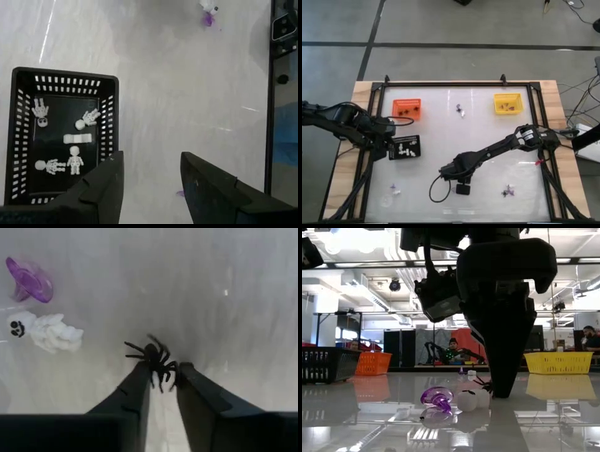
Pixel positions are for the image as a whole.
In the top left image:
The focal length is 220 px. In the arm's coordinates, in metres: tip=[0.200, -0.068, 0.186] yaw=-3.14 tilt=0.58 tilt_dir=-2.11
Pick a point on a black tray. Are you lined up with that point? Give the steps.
Black tray: pixel (61, 137)
Spot straight below the gripper: (97, 156)
Gap right in the picture: about -0.044 m
Gap up in the picture: about 0.023 m
Picture right, in the arm's axes = (cos(yaw), sin(yaw)) = (cos(-3.14), sin(-3.14)) = (-1.000, -0.002)
Picture up, in the arm's axes = (-sin(yaw), cos(yaw)) = (0.002, -1.000)
Move = gap right * picture right + gap up * picture up = -0.044 * (-1.000, -0.002) + 0.023 * (0.002, -1.000) = (0.044, -0.023) m
New position = tip + move = (0.200, -0.068) + (0.044, -0.023) = (0.244, -0.091) m
Length of the move = sqrt(0.044^2 + (-0.023)^2) = 0.050 m
Lined up (within 0.02 m)? 0.050 >= 0.02, so no
